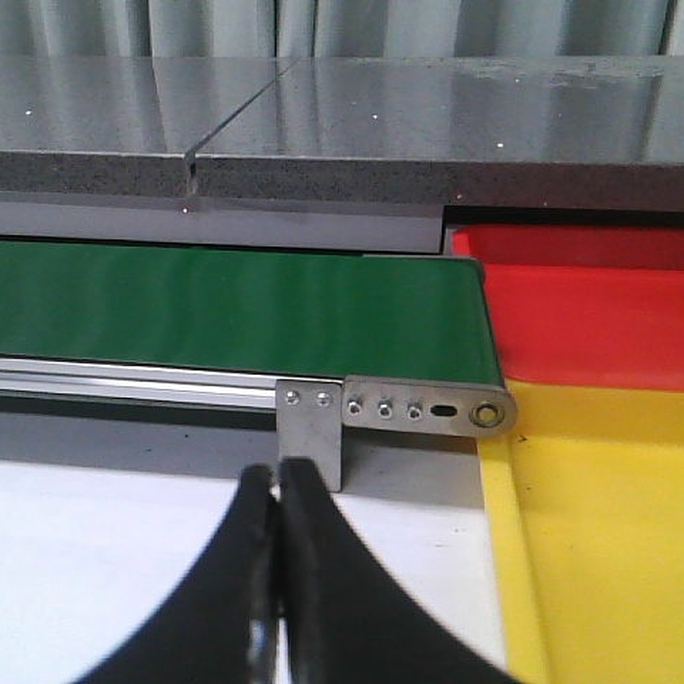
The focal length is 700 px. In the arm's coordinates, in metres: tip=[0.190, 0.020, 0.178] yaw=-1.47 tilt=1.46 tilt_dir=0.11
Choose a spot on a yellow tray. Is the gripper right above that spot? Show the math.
Yellow tray: pixel (607, 485)
Going straight down, the gripper lands: below the picture
Gap right in the picture: about 0.158 m
Gap up in the picture: about 0.200 m
Picture right, in the arm's axes = (cos(yaw), sin(yaw)) = (cos(-1.47), sin(-1.47)) = (0.101, -0.995)
Picture up, in the arm's axes = (-sin(yaw), cos(yaw)) = (0.995, 0.101)
Move = gap right * picture right + gap up * picture up = 0.158 * (0.101, -0.995) + 0.200 * (0.995, 0.101) = (0.215, -0.137) m
Target = tip + move = (0.190, 0.020) + (0.215, -0.137) = (0.405, -0.117) m
Distance to move = sqrt(0.215^2 + (-0.137)^2) = 0.255 m
Lined up (within 0.02 m)? 0.255 >= 0.02, so no
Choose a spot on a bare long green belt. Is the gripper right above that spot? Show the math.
Bare long green belt: pixel (2, 314)
Going straight down, the gripper lands: below the picture
Gap right in the picture: about -0.168 m
Gap up in the picture: about 0.277 m
Picture right, in the arm's axes = (cos(yaw), sin(yaw)) = (cos(-1.47), sin(-1.47)) = (0.101, -0.995)
Picture up, in the arm's axes = (-sin(yaw), cos(yaw)) = (0.995, 0.101)
Move = gap right * picture right + gap up * picture up = -0.168 * (0.101, -0.995) + 0.277 * (0.995, 0.101) = (0.259, 0.195) m
Target = tip + move = (0.190, 0.020) + (0.259, 0.195) = (0.449, 0.215) m
Distance to move = sqrt(0.259^2 + 0.195^2) = 0.324 m
Lined up (within 0.02 m)? 0.324 >= 0.02, so no
